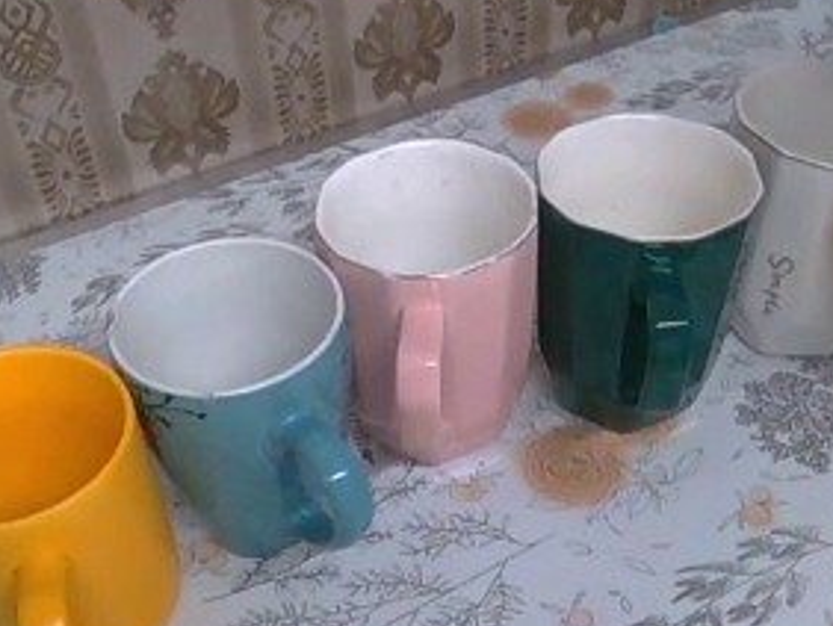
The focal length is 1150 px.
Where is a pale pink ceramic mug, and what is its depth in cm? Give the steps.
Pixel: (426, 222)
Edge pixels: (347, 301), (533, 301)
Size in pixels = 533 - 347 = 186 px
Actual size ~ 6.8 cm
Depth = focal length * actual size / size in pixels = 1150 * 6.8 / 186 = 42.0 cm
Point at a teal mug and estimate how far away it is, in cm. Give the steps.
Pixel: (651, 196)
Edge pixels: (649, 116), (649, 423)
Size in pixels = 423 - 116 = 307 px
Actual size ~ 12.2 cm
Depth = focal length * actual size / size in pixels = 1150 * 12.2 / 307 = 45.7 cm
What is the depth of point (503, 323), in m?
0.420
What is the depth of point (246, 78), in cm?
63.8
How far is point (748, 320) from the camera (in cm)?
50.5
